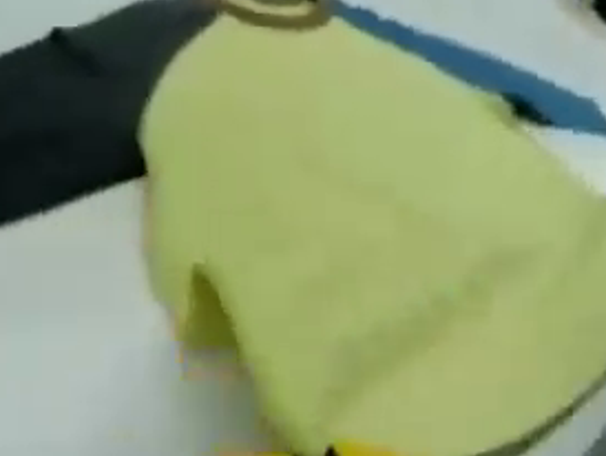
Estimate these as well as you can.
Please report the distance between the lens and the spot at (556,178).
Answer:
14.6 inches
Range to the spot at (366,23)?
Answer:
17.1 inches
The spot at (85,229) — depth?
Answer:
7.9 inches
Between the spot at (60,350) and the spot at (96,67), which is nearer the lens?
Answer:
the spot at (60,350)
